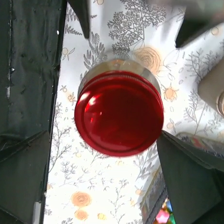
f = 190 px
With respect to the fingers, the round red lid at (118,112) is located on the right.
